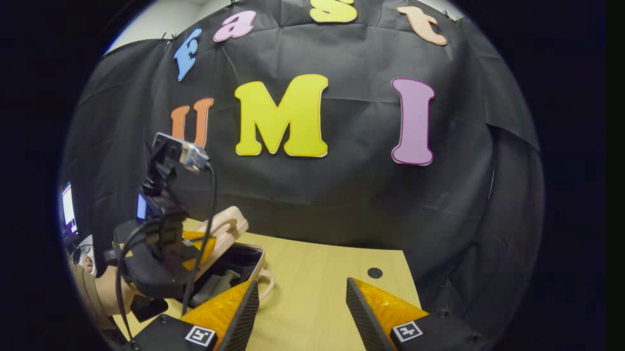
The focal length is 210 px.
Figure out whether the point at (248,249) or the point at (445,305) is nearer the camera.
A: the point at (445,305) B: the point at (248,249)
B
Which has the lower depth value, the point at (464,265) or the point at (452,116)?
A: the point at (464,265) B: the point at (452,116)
B
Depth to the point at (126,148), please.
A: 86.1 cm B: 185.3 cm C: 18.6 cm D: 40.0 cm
A
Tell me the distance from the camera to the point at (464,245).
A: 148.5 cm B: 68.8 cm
B
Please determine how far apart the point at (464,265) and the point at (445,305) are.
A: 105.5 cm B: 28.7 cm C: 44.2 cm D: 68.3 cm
B
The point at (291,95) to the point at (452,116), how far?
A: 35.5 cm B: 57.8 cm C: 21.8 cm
B
